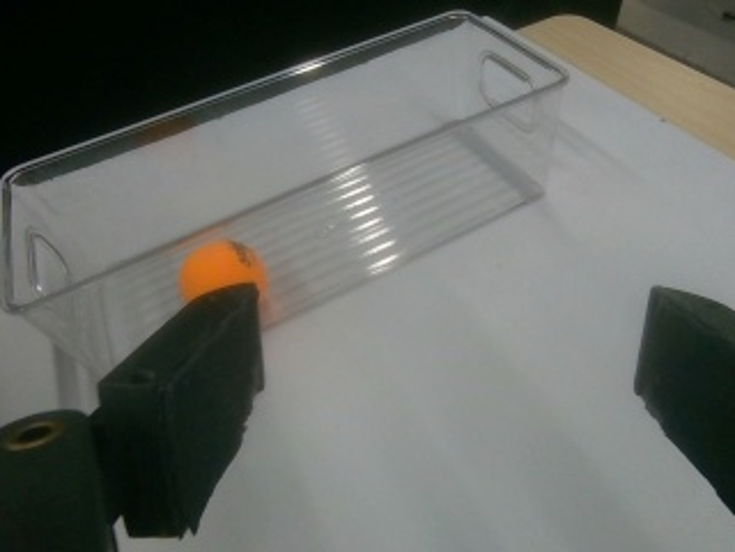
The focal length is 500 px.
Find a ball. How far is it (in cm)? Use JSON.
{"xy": [217, 270], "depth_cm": 21.3}
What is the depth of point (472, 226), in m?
0.280
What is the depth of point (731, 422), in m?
0.074
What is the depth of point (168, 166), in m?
0.266
